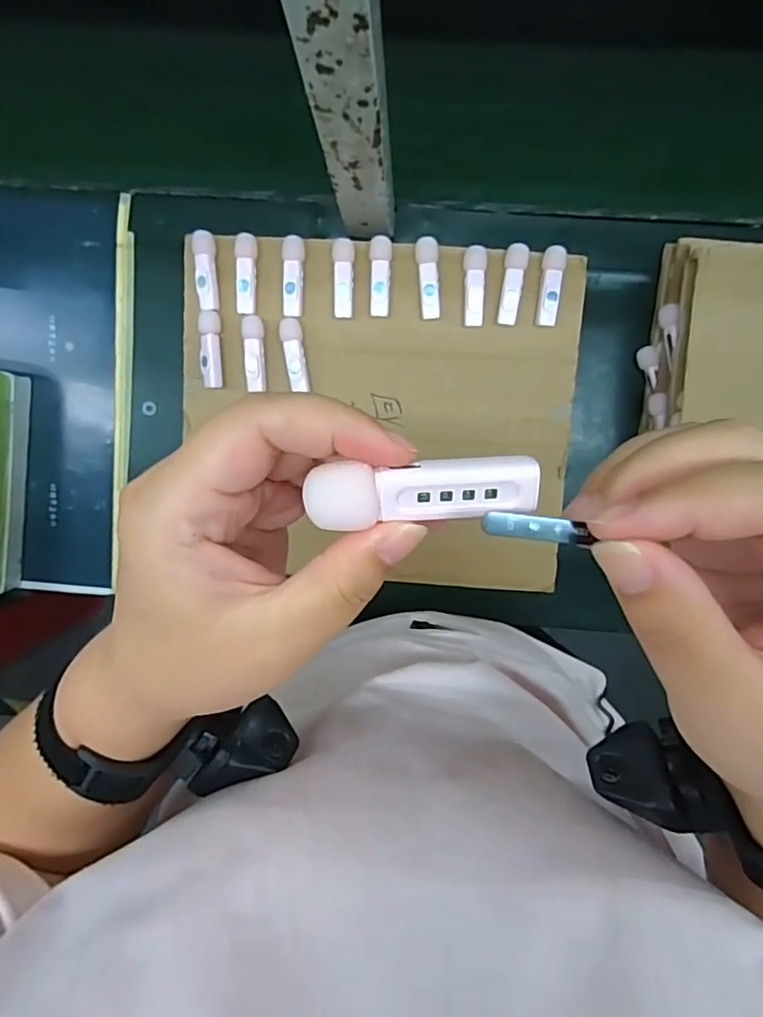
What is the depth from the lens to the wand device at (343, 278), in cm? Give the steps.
Opposite edges: (343, 238), (343, 319)
Physical size across the line of sight ≈ 6.9 cm
Apparent size = 319 - 238 = 81 px
Focal length ≈ 570 px
Depth = focal length · physical size / apparent size = 570 · 6.9 / 81 = 48.6 cm
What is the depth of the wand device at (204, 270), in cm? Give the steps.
Opposite edges: (202, 230), (207, 311)
Physical size across the line of sight ≈ 7.0 cm
Apparent size = √((207 - 202)² + (311 - 230)²) = 81 px
Depth = focal length · physical size / apparent size = 570 · 7.0 / 81 = 49.3 cm
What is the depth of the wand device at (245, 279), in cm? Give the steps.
Opposite edges: (245, 233), (245, 315)
Physical size across the line of sight ≈ 7.1 cm
Apparent size = 315 - 233 = 82 px
Depth = focal length · physical size / apparent size = 570 · 7.1 / 82 = 49.4 cm
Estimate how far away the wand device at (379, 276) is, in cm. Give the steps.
Opposite edges: (381, 235), (381, 317)
Physical size across the line of sight ≈ 7.0 cm
Apparent size = 317 - 235 = 82 px
Depth = focal length · physical size / apparent size = 570 · 7.0 / 82 = 48.7 cm
